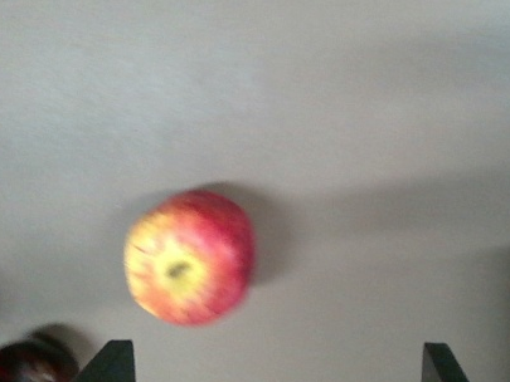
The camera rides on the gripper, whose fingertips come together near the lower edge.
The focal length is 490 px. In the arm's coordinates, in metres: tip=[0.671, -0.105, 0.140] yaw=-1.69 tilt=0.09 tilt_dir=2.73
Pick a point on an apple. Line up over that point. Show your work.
Apple: at (188, 259)
Where the gripper would land: (298, 242)
Offset right in the picture ≈ -0.053 m
Offset up in the picture ≈ 0.011 m (as if seen from straight overhead; perspective puts the point's pixel below the landing spot)
Picture right, in the arm's axes = (cos(yaw), sin(yaw)) = (cos(-1.69), sin(-1.69)) = (-0.119, -0.993)
Picture up, in the arm's axes = (-sin(yaw), cos(yaw)) = (0.993, -0.119)
Move = offset right × picture right + offset up × picture up = -0.053 × (-0.119, -0.993) + 0.011 × (0.993, -0.119) = (0.017, 0.051) m
Target = tip + move = (0.671, -0.105) + (0.017, 0.051) = (0.688, -0.054) m
Distance to move = √(0.017² + 0.051²) = 0.054 m
Lined up before the move (within 0.02 m)? 0.054 ≥ 0.02, so no
